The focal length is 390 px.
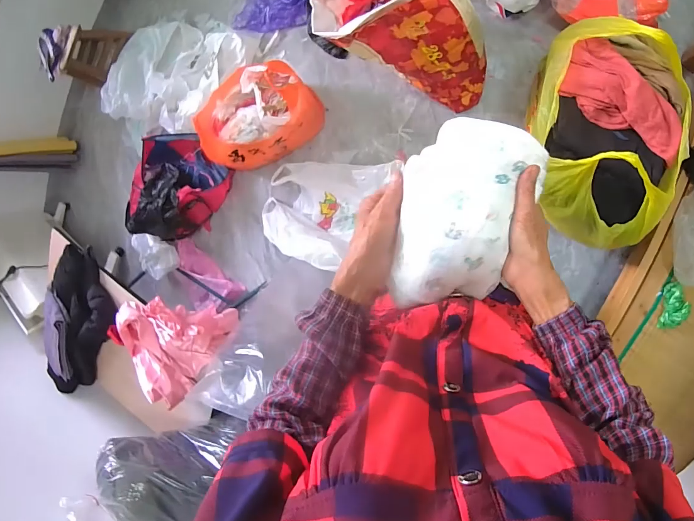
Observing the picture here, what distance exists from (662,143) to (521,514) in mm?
738

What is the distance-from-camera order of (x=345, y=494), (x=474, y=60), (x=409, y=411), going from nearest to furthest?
(x=345, y=494) < (x=409, y=411) < (x=474, y=60)

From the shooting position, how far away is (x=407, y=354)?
13.54 inches

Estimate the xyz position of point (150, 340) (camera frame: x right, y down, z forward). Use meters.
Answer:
(-0.518, 0.192, 0.907)

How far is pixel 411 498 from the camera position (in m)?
0.192

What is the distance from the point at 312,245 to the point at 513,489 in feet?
3.180

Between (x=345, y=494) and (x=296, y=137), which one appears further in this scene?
(x=296, y=137)

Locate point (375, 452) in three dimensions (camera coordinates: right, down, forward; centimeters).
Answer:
(1.5, 11.5, 21.4)

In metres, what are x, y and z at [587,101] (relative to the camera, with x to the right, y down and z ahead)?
(0.450, -0.324, 0.603)

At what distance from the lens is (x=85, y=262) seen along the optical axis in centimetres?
98.1

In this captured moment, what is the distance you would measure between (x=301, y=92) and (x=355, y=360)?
88.5cm

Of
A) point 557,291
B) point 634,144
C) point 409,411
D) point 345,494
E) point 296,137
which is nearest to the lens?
point 345,494

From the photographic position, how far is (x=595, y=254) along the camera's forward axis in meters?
1.063

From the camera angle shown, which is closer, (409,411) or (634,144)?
(409,411)

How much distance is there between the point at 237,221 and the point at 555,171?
1.081 metres

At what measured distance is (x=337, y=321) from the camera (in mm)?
379

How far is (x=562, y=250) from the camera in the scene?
3.522 feet

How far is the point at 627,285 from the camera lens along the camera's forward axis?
796mm

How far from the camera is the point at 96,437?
1.045 metres

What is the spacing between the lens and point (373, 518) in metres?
0.178

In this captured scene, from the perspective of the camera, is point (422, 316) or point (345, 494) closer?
point (345, 494)

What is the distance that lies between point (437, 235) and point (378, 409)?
0.183 m

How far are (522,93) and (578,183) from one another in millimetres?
623
